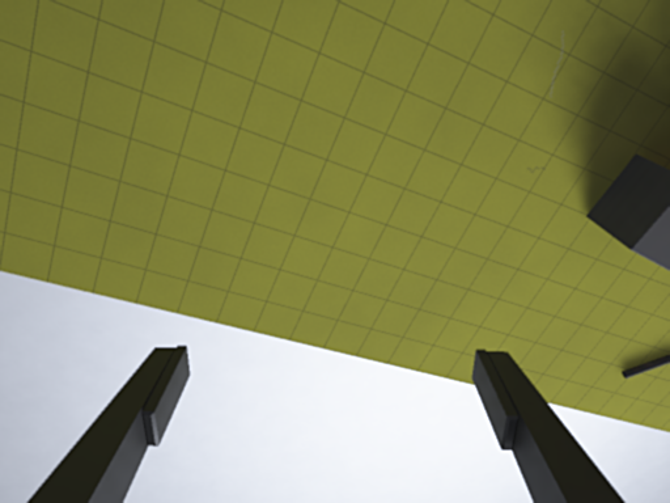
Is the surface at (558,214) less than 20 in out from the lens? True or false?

true

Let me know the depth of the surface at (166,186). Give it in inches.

6.5 in

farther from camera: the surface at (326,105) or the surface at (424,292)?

the surface at (424,292)

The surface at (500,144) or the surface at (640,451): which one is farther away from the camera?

the surface at (640,451)

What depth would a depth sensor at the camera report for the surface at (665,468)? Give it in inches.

66.2 in

